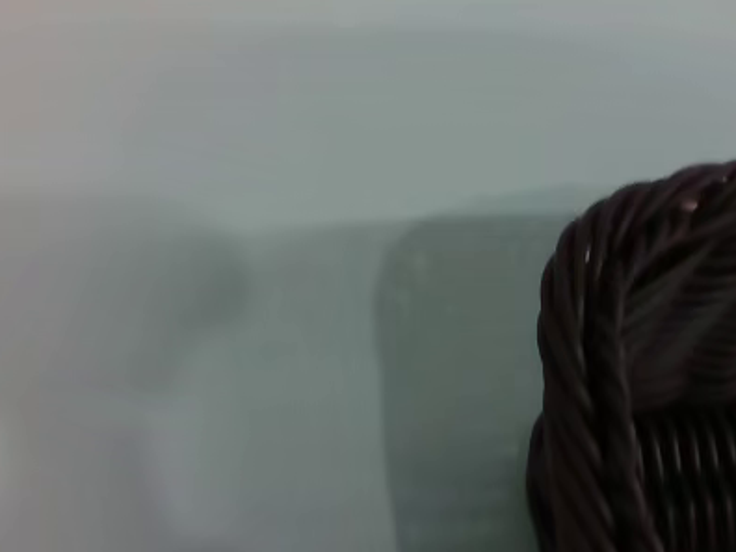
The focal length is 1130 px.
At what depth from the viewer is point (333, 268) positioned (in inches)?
12.32

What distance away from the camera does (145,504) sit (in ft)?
0.898

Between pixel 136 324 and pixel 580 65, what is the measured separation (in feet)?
0.553

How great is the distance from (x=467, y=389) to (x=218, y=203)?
0.085 meters

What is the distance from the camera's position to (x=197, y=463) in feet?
0.920

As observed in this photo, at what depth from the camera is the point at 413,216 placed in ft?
1.074

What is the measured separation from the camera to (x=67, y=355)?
282mm

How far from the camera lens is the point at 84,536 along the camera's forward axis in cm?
26.7

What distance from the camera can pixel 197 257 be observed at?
0.303 m

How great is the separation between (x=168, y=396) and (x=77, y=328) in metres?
0.029

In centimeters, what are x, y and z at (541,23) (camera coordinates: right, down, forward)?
(5.6, -8.1, 37.0)

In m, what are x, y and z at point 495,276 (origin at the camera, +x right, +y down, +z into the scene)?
(0.037, 0.000, 0.327)

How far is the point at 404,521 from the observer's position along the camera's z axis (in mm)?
290

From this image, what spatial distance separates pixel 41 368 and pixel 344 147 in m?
0.107

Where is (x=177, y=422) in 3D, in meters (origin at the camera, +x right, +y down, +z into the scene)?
(-0.048, 0.037, 0.283)

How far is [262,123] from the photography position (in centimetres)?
32.5

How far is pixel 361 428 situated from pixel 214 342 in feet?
0.146

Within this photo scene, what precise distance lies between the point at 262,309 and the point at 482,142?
0.296ft
